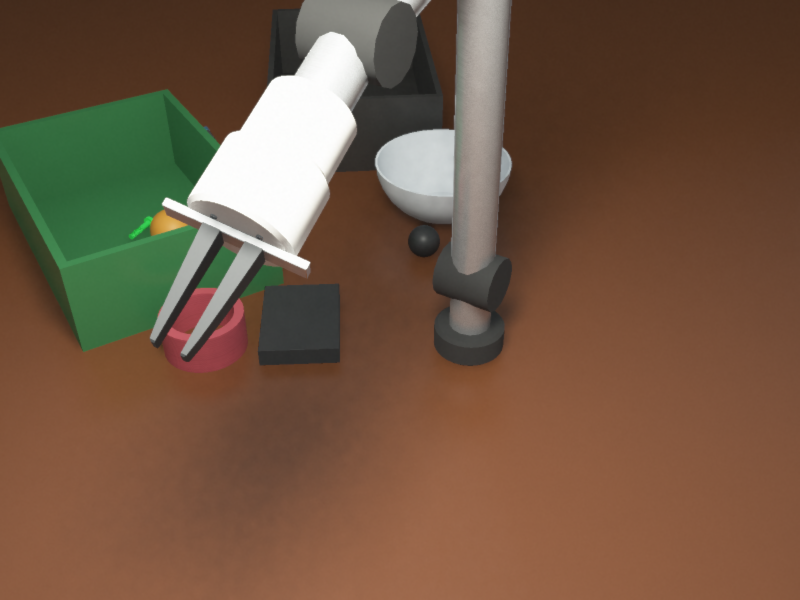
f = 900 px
The distance between the camera and pixel (315, 8) comes out to 651 mm.
The distance from the camera to pixel (328, 105) is 611 mm.
The camera depth at the box at (300, 325) is 1064 mm.
In camera coordinates, the ball at (424, 241) has a depth of 1185 mm.
